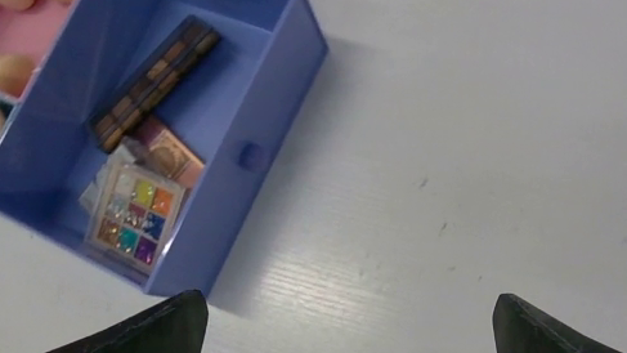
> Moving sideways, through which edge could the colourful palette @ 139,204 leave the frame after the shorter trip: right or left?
Left.
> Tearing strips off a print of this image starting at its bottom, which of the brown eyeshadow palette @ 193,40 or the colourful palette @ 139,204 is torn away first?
The colourful palette.
